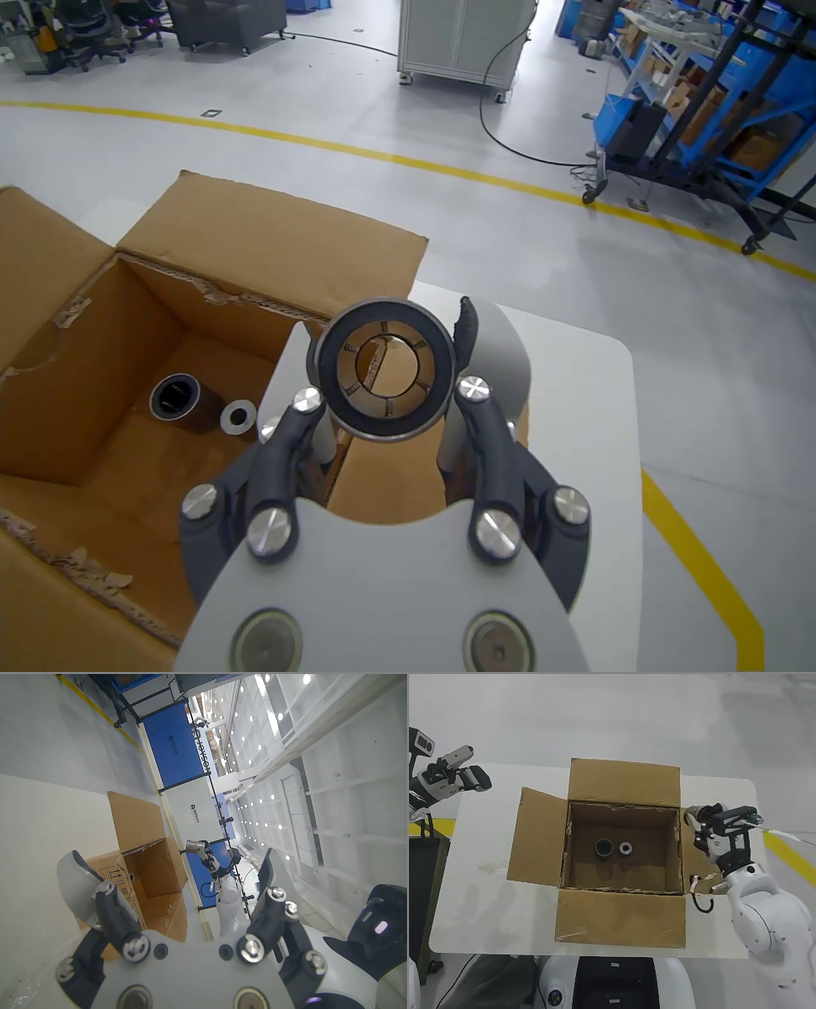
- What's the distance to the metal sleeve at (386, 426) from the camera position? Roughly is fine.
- 0.1 metres.
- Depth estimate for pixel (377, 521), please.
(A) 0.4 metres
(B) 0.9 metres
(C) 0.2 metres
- C
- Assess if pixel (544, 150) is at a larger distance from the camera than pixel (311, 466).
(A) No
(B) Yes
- B
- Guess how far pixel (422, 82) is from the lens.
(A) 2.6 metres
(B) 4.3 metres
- A
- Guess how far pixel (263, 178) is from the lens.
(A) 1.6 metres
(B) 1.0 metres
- A
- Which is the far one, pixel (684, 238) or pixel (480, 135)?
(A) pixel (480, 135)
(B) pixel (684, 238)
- A
